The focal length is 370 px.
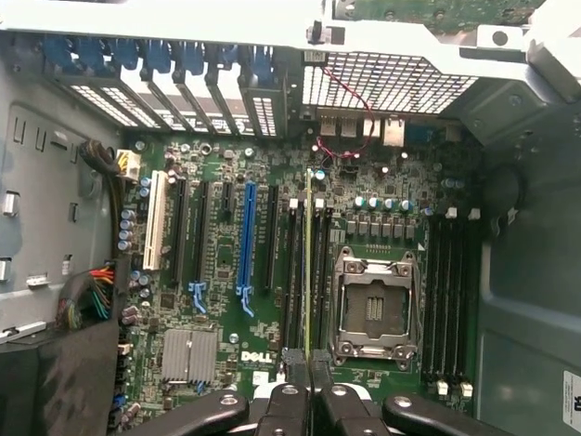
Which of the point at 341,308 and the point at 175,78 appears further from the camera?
the point at 341,308

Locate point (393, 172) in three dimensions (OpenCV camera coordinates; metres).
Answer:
(0.093, -0.041, 0.331)

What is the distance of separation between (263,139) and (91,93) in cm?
14.1

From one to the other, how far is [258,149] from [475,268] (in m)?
0.22

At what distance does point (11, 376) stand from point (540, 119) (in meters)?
0.34

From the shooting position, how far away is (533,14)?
302 mm

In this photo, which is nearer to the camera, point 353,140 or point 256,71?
point 256,71

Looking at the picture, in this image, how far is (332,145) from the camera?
331mm

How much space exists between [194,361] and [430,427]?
0.878ft

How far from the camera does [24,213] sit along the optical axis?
0.725ft

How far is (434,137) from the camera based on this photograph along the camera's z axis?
12.97 inches

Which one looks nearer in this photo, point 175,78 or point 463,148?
point 175,78

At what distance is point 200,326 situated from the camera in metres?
0.32

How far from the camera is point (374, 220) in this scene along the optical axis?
326 millimetres

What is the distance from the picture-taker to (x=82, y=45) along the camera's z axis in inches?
8.36

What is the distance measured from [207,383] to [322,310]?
0.386ft

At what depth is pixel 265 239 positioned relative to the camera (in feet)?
1.06

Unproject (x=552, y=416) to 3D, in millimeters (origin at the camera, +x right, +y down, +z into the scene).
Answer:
(164, 123, 225)

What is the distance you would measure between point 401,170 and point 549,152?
11.3 centimetres

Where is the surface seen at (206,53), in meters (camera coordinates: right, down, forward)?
(-0.050, -0.098, 0.218)

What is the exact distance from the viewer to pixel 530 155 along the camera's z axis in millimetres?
265
